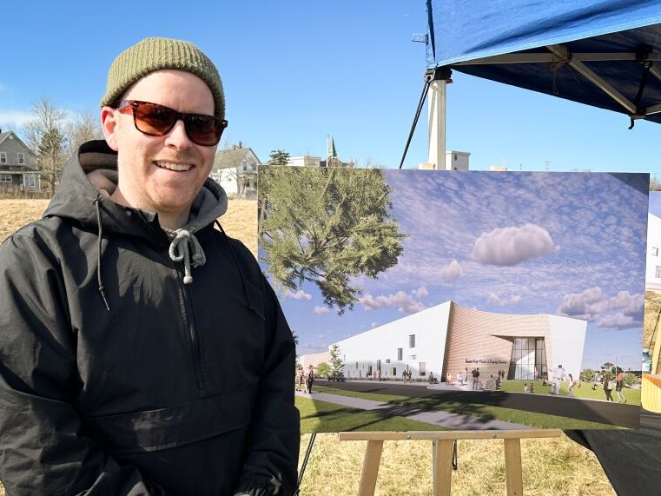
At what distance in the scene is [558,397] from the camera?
2650mm

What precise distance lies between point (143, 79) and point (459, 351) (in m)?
2.05

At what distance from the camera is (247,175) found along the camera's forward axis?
3302 cm

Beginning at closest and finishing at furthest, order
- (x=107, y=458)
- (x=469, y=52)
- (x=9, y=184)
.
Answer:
1. (x=107, y=458)
2. (x=469, y=52)
3. (x=9, y=184)

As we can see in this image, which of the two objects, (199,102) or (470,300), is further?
(470,300)

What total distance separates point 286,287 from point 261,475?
1.44 metres

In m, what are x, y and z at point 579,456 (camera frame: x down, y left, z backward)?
(1.44, -1.72, -3.66)

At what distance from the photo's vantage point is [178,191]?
1.13 metres

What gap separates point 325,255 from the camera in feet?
8.43

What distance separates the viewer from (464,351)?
105 inches

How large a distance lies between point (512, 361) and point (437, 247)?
0.70m

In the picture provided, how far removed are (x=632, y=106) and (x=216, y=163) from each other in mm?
28839

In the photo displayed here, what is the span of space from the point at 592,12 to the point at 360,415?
6.29 ft

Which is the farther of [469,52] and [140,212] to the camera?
[469,52]

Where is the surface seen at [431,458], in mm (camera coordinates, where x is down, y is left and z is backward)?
(1483, -711, -3751)

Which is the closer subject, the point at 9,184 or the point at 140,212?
the point at 140,212

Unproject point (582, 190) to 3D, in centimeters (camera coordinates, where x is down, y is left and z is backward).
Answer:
(-28, -124, -262)

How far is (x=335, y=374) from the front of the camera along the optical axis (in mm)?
2629

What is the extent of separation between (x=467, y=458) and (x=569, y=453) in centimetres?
73

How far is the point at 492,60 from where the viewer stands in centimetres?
263

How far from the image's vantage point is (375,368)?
2636 mm

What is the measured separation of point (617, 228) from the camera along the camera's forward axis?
2.63 metres

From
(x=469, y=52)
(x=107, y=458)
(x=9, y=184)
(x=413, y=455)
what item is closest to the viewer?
(x=107, y=458)
